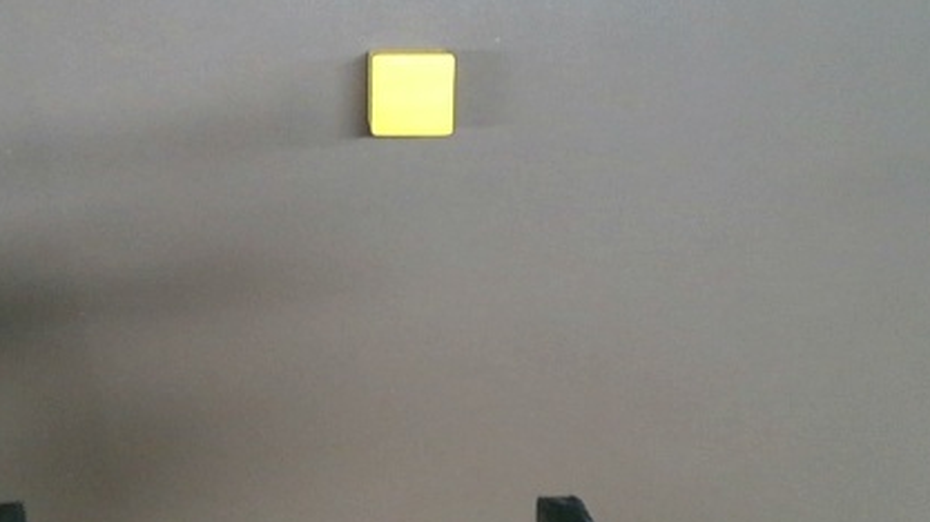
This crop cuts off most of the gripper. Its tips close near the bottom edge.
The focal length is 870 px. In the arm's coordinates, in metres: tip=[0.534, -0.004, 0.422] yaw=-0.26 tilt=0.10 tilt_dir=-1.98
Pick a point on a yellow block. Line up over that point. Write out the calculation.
Yellow block: pixel (411, 83)
Going straight down, the gripper lands at: (326, 153)
Gap right in the image ≈ 0.053 m
Gap up in the image ≈ 0.048 m
Image right, in the arm's axes = (cos(yaw), sin(yaw)) = (cos(-0.26), sin(-0.26)) = (0.966, -0.257)
Image up, in the arm's axes = (-sin(yaw), cos(yaw)) = (0.257, 0.966)
Move = gap right × image right + gap up × image up = 0.053 × (0.966, -0.257) + 0.048 × (0.257, 0.966) = (0.064, 0.033) m
New position = tip + move = (0.534, -0.004) + (0.064, 0.033) = (0.598, 0.029) m
Distance to move = √(0.064² + 0.033²) = 0.072 m
Lined up already (within 0.02 m)? 0.072 ≥ 0.02, so no
